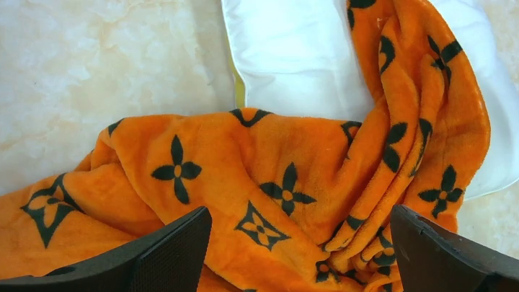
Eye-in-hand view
How far away along the pointing direction is the pillow near <293, 55> from the gripper fingertips? -> 8.5 inches
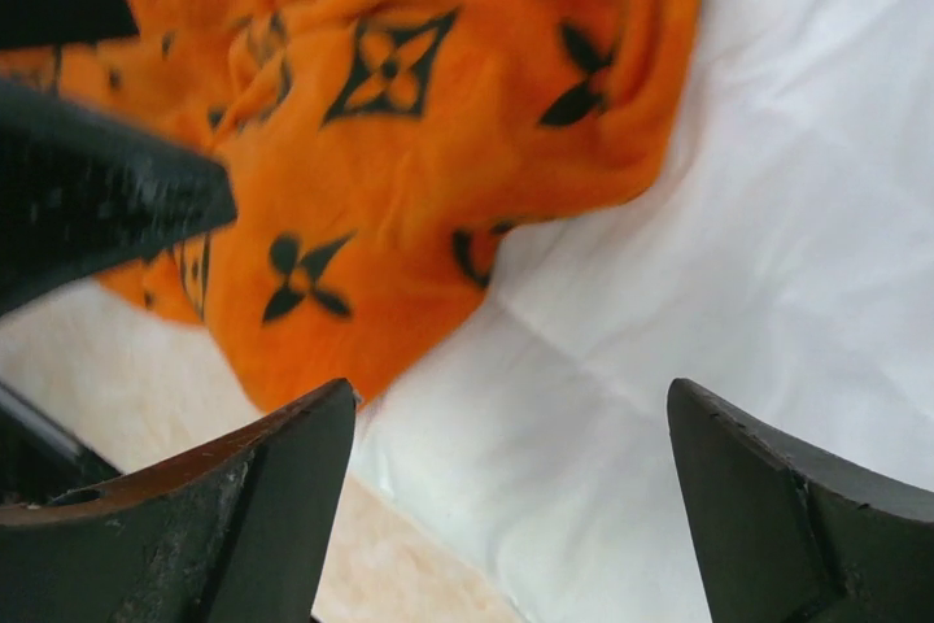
How far away along the pointing direction is the pillow near <829, 273> from the gripper fingertips? -> 2.5 inches
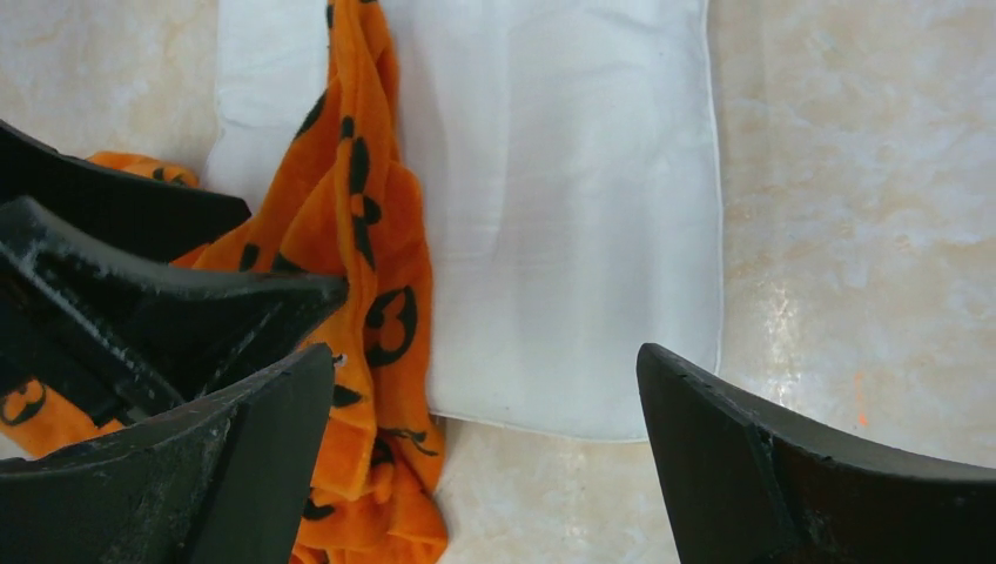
How far away along the pointing direction is the pillow near <558, 123> from the gripper fingertips? -> 6.3 inches
